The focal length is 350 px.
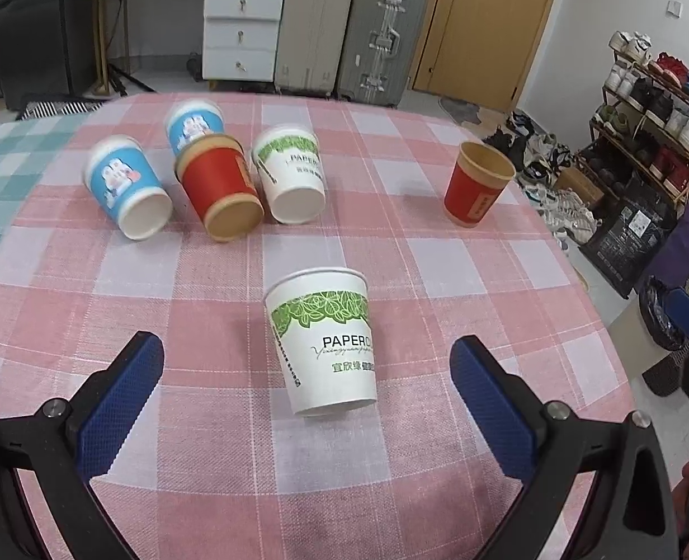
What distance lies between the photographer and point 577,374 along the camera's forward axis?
0.30 meters

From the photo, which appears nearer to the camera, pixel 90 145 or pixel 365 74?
pixel 90 145

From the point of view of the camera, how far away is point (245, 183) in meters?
0.28

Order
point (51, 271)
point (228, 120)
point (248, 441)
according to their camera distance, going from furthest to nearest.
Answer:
1. point (228, 120)
2. point (51, 271)
3. point (248, 441)

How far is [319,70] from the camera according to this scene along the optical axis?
1434 millimetres

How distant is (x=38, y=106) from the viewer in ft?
3.47

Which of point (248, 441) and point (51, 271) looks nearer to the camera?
point (248, 441)

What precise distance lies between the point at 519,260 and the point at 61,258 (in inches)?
19.97

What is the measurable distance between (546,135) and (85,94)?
2810mm

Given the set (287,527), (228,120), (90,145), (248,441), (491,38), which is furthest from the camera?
(491,38)

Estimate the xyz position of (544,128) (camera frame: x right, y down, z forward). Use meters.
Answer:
(1.585, -1.084, 2.137)

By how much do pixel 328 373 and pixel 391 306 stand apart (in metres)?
0.13

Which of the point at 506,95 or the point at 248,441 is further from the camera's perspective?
the point at 506,95

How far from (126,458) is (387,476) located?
0.579 feet

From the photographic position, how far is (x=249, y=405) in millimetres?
223

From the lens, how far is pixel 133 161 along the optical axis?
0.26m

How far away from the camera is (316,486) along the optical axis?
199mm

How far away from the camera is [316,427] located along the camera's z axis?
225 millimetres

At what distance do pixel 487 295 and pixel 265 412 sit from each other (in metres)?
0.25

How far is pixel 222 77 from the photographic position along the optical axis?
1.38 metres

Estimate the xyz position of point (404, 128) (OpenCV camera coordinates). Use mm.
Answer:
(109, -255, 546)

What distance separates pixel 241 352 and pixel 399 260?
0.18m

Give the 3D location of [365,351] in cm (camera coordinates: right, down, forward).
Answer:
(1.3, 4.4, 21.1)
